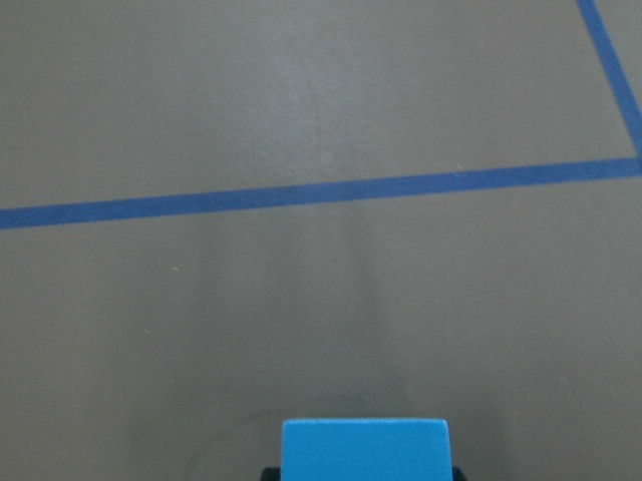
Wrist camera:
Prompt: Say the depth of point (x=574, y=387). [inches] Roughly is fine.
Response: ~8 inches.

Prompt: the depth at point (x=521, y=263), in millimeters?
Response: ~210 millimeters.

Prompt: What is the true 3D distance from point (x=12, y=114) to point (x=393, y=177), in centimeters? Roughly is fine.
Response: ~20 centimeters.

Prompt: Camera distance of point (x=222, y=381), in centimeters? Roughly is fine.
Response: ~19 centimeters.

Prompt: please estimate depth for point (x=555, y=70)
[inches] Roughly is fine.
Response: ~10 inches.

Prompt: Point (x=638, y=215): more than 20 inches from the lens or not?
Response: No.

